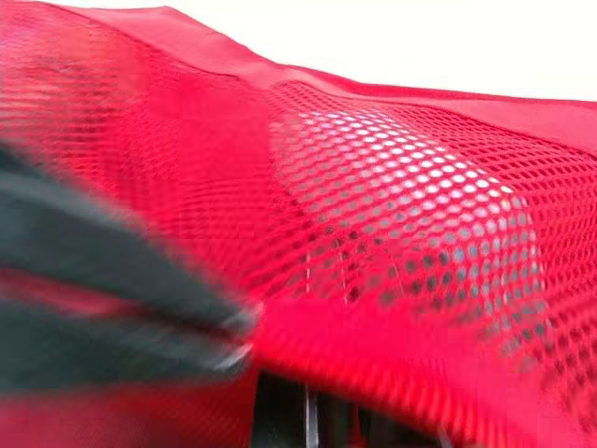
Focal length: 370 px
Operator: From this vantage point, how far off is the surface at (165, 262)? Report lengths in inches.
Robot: 2 in from the camera.
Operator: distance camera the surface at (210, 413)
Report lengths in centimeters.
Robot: I'd say 8 cm.
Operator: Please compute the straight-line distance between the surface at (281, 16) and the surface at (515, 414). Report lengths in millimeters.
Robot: Close to 201 mm.
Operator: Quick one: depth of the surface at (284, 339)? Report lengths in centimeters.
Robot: That's 6 cm.
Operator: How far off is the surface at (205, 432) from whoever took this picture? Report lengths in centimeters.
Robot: Somewhere near 8 cm.
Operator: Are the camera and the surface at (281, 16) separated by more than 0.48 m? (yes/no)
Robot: no
